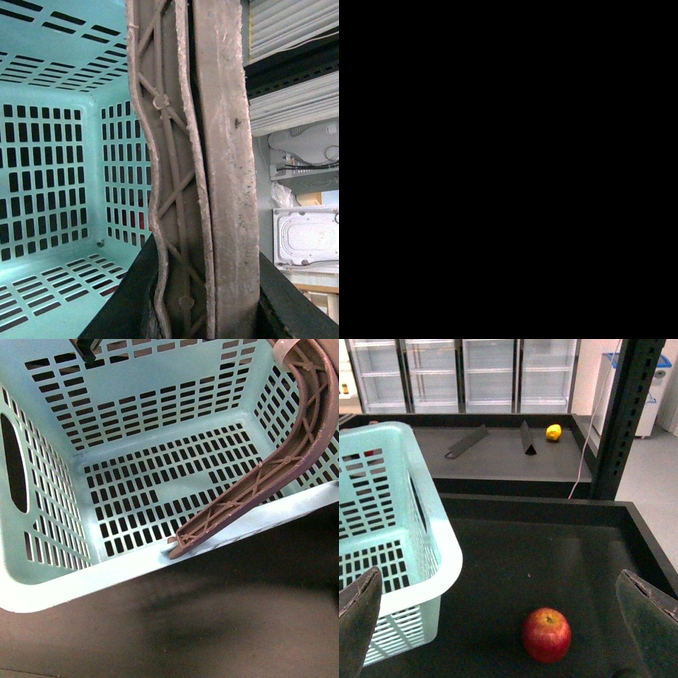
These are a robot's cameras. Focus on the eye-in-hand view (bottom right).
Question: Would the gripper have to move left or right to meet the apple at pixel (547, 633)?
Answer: Right.

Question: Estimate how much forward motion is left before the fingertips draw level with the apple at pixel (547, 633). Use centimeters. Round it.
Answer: 22 cm.

